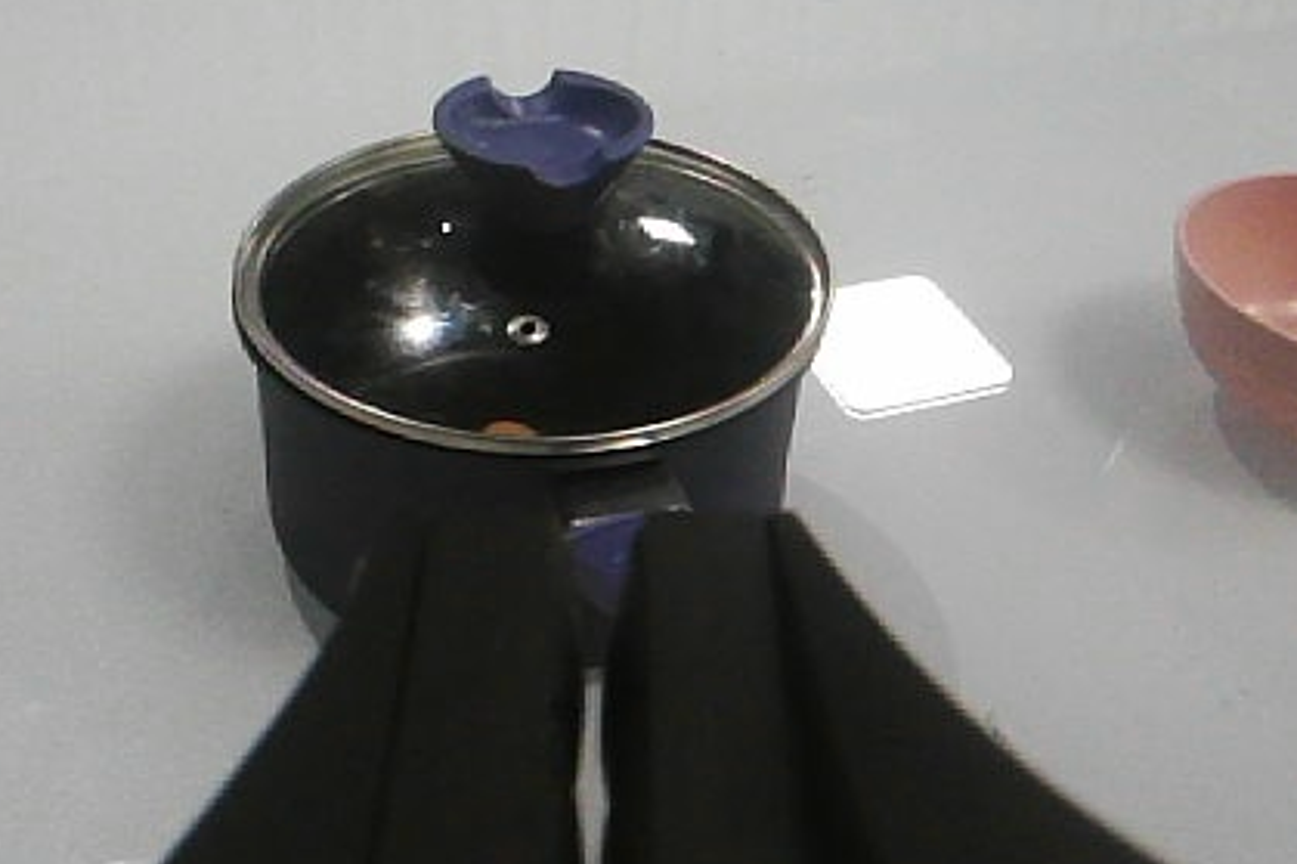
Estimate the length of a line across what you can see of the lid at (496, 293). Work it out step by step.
Physical span ≈ 16.6 cm
Edges: (240, 322), (825, 257)
Span in pixels = sqrt((825 - 240)^2 + (322 - 257)^2) = 589 px
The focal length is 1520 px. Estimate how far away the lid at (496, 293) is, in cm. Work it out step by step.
Depth = focal length * physical span / span in pixels = 1520 * 16.6 / 589 = 42.8 cm
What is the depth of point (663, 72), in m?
0.78
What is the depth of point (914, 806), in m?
0.08
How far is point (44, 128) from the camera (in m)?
0.69
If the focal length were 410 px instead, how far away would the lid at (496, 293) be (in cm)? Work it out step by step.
Depth = focal length * physical span / span in pixels = 410 * 16.6 / 589 = 11.6 cm
